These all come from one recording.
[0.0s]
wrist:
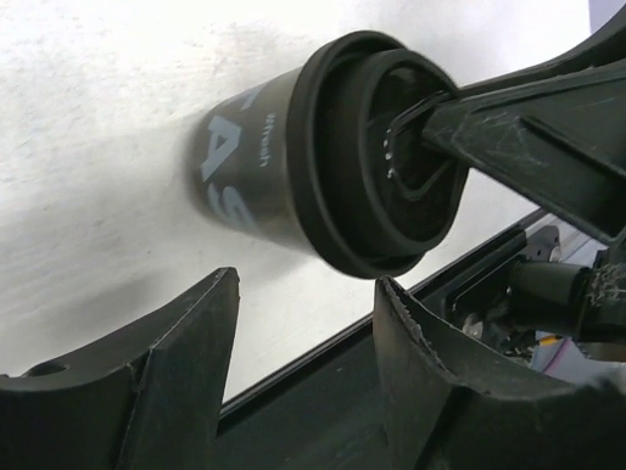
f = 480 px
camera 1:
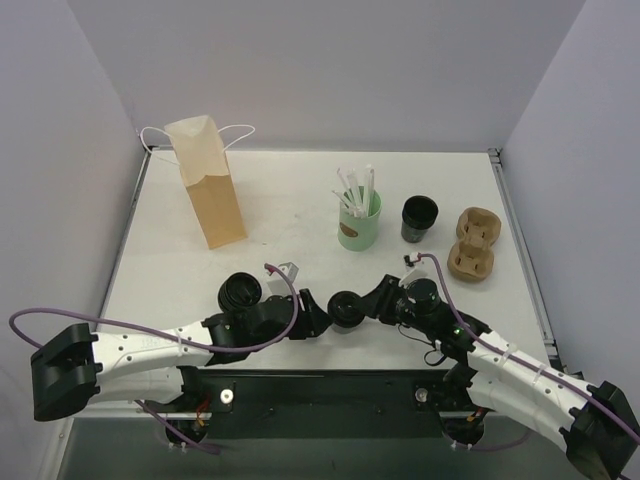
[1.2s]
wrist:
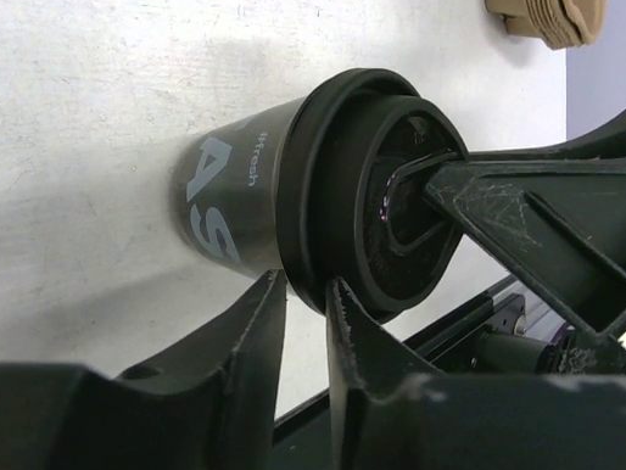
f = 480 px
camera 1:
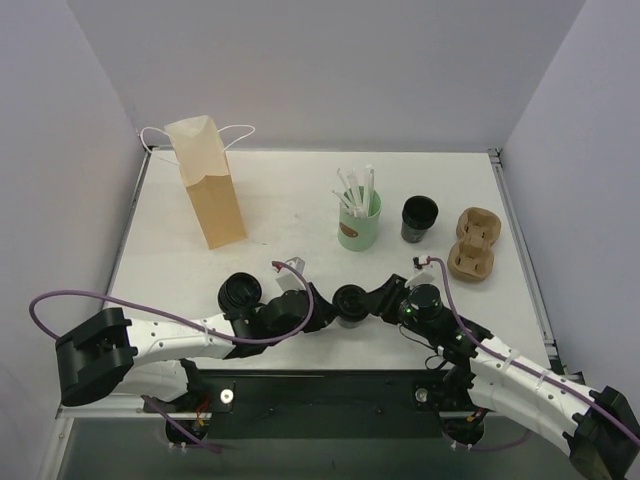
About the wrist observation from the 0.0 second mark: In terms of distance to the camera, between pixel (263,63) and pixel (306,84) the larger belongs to pixel (263,63).
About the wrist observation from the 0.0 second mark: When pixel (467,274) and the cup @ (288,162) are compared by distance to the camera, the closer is the cup @ (288,162).
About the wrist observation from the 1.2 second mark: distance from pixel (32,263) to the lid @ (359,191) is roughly 127 mm
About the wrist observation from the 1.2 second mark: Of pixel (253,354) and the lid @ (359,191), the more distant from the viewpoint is the lid @ (359,191).
